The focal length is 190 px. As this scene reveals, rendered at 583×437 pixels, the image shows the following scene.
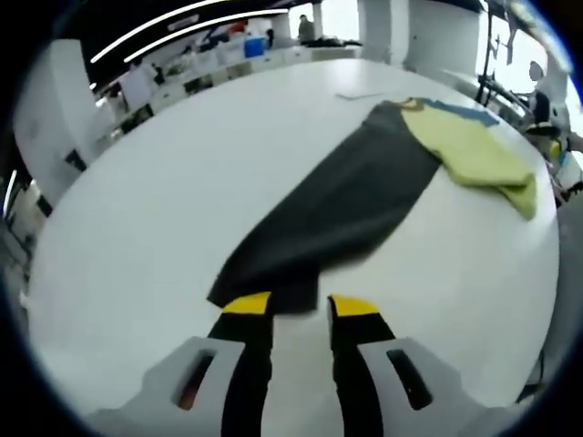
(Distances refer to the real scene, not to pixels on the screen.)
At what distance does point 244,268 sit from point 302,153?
0.171m

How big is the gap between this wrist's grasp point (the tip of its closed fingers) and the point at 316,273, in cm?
3.0

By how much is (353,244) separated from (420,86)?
759 millimetres

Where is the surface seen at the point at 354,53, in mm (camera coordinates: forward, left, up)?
(1908, -777, 2242)

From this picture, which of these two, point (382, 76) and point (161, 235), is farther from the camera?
point (382, 76)

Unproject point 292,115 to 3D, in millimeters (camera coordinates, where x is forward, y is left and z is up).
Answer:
(345, 12, 195)

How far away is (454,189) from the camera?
0.618 ft

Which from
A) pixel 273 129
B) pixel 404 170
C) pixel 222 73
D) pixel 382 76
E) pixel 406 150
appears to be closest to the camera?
pixel 404 170

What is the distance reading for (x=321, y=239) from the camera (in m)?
0.168

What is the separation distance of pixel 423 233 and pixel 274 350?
16.6 cm

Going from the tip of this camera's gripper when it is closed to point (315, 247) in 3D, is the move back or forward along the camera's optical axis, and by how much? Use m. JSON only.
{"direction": "forward", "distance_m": 0.040}

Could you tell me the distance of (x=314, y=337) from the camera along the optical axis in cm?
11.8

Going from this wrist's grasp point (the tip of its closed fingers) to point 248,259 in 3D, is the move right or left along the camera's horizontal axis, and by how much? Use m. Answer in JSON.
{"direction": "left", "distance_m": 0.041}

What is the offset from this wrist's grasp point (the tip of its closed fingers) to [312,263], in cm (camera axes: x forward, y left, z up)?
(3.0, -1.4, 1.0)

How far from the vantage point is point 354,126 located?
29.6 centimetres

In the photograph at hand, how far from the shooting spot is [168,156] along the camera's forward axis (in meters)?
0.322

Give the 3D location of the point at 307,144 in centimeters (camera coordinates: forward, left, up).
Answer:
(26.9, -1.2, 10.2)

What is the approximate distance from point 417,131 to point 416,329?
31.1cm

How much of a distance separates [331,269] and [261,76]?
0.869 m

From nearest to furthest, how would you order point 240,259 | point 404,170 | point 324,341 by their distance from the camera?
point 324,341 < point 240,259 < point 404,170

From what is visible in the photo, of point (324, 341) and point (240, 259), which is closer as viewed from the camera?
point (324, 341)

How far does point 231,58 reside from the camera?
5.049ft

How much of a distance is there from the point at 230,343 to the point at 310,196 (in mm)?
163

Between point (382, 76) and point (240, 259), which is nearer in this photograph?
point (240, 259)

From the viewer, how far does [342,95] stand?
41.0 cm

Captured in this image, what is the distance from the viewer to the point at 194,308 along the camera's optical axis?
0.137 m

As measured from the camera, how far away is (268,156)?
26.0 centimetres
